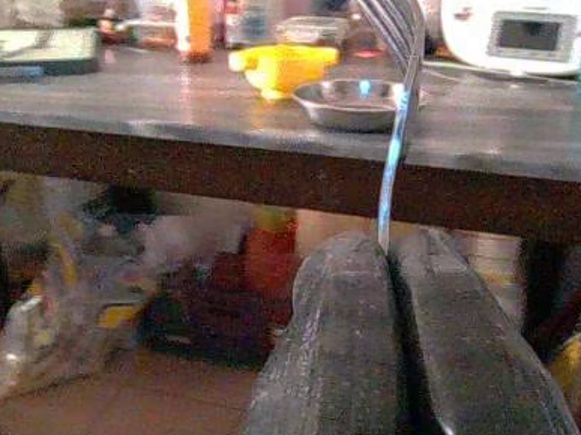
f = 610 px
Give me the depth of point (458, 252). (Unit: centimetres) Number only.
8.8

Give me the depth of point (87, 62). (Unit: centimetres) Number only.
90.0

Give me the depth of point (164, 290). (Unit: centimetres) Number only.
132.8

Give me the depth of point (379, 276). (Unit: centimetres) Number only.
7.8

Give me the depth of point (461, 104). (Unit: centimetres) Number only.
76.5

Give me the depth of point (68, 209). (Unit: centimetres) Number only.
125.5

